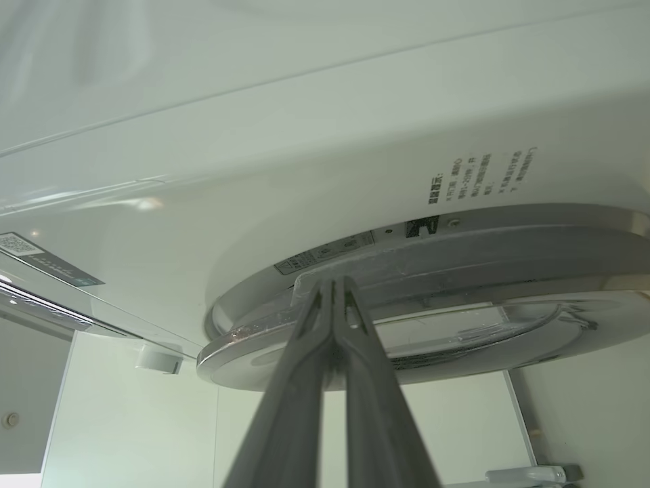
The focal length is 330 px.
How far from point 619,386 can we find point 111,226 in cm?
96.3

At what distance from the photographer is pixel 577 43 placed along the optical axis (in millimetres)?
130

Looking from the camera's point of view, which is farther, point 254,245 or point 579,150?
point 254,245

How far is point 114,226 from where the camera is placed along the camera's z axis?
6.25 inches

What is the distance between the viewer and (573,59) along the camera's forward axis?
12.7cm

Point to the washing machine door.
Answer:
(583, 298)

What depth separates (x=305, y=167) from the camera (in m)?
0.135

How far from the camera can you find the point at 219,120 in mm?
141

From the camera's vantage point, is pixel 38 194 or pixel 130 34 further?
pixel 130 34

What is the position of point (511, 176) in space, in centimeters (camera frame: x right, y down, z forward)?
(8.2, -3.0, 14.5)

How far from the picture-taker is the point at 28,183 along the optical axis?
0.151 meters

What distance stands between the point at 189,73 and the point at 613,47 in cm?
18.1

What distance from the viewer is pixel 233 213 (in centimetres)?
15.7

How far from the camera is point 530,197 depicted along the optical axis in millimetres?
151

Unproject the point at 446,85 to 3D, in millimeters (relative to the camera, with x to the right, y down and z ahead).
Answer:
(48, -62, 130)

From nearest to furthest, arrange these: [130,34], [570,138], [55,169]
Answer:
[570,138]
[55,169]
[130,34]

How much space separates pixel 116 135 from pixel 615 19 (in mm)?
221
